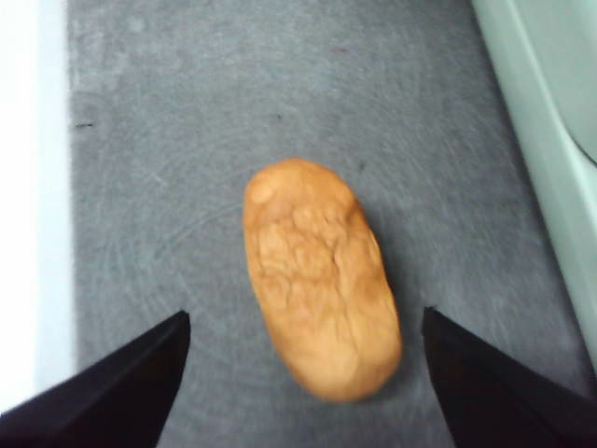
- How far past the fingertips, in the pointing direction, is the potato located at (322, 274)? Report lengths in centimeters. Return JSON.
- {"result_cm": 3.0}
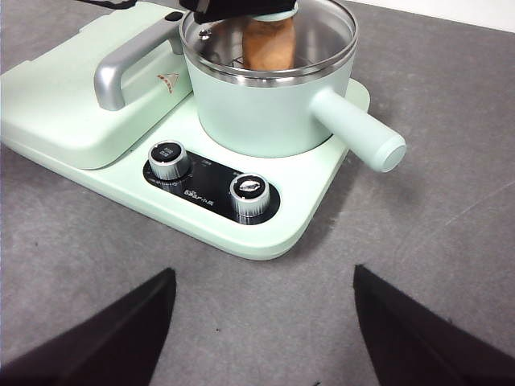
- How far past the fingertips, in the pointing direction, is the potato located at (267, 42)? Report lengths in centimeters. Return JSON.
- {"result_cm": 24.2}
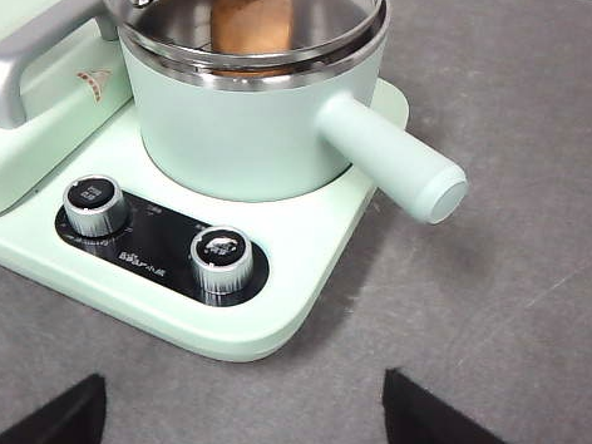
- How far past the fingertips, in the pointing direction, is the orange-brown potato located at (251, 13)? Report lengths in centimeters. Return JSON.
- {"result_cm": 24.2}
